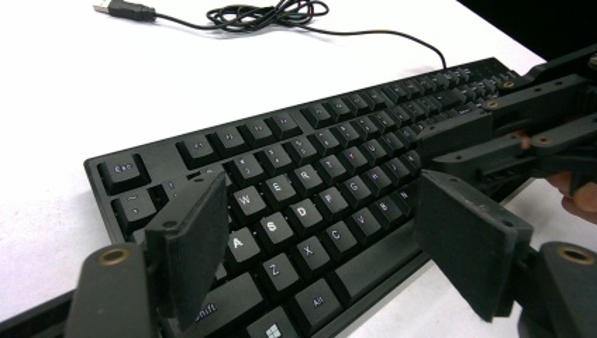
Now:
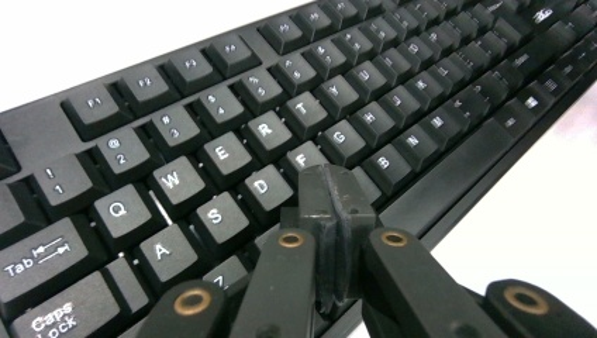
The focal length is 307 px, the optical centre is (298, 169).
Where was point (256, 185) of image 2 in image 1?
[299, 210]
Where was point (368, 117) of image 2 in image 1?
[373, 176]
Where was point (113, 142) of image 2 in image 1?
[209, 172]
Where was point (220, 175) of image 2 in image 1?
[275, 201]
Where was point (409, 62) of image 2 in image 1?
[402, 142]
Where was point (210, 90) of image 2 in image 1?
[270, 146]
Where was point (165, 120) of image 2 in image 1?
[241, 161]
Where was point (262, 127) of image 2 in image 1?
[303, 173]
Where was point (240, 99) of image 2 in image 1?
[288, 154]
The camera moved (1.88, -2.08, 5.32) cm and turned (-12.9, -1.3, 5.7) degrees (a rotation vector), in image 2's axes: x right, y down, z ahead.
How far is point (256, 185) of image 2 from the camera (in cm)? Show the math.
Match in image 1: (299, 210)
Lens distortion: small
Corrected for the turn = (299, 210) rotated by (12.9, 1.3, -5.7) degrees = (307, 140)
Shift in x = 307 − 256 = 51 px
Pixels from centre = 307 − 298 = 9 px
Depth = (focal length × move right − pixels from centre × move ahead) / shift = (307 × 1.88 − 9 × 5.32) / 51 = (577.16 − 47.88) / 51 = 529.28 / 51 = 10.4 cm
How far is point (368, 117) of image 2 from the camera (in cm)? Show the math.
Match in image 1: (373, 176)
Lens distortion: small
Corrected for the turn = (373, 176) rotated by (12.9, 1.3, -5.7) degrees = (379, 98)
Shift in y = 98 − 117 = -19 px
Pixels from centre = 98 − 169 = -71 px
Depth = (focal length × move down − pixels from centre × move ahead) / shift = (307 × (-2.08) − (-71) × 5.32) / (-19) = (-638.56 − (-377.72)) / (-19) = -260.84 / (-19) = 13.7 cm
